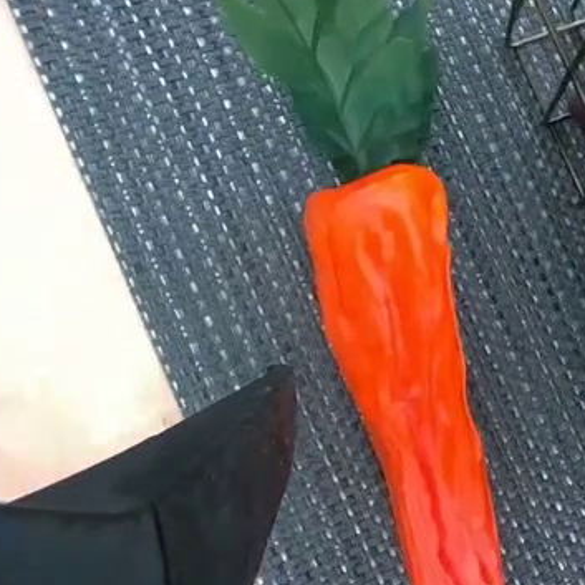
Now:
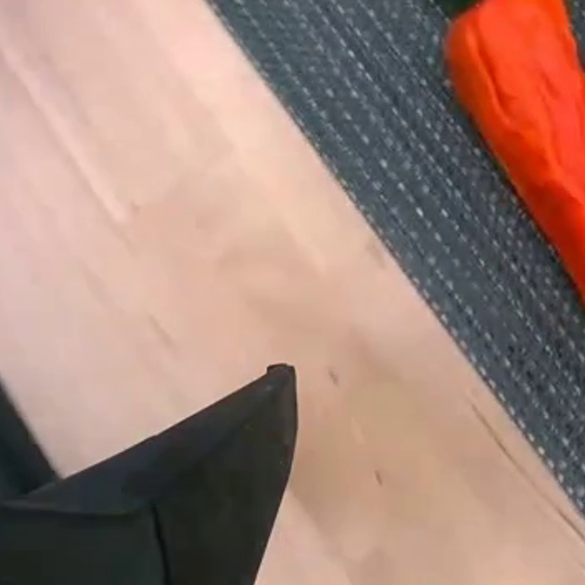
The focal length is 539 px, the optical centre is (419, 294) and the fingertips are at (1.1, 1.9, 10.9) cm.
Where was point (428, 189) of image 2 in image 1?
[256, 364]
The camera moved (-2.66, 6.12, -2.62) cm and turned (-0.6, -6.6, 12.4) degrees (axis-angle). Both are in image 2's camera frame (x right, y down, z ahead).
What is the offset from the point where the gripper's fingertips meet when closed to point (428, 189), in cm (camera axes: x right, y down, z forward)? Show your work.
Same point in image 1: (256, 364)
Lens distortion: small
Corrected for the turn = (256, 364) rotated by (0.6, 6.6, -12.4) degrees = (339, 382)
Shift in y = 382 - 189 = 193 px
Pixels from centre = 382 - 294 = 88 px
Depth = (focal length * move down - pixels from centre * move ahead) / shift = (539 * 6.12 - 88 * (-2.62)) / 193 = (3298.68 - (-230.56)) / 193 = 3529.24 / 193 = 18.3 cm
Right of the camera = (x - centre x) * depth / focal length = (428 - 419) * 18.3 / 539 = 0.3 cm
Down from the camera = (y - centre y) * depth / focal length = (189 - 294) * 18.3 / 539 = -3.6 cm
From the fingertips = (right, down, depth) - fingertips = (0.3, -3.6, 18.3) - (1.1, 1.9, 10.9) = (-0.8, -5.5, 7.4) cm
Is that point where the fingertips would close? no
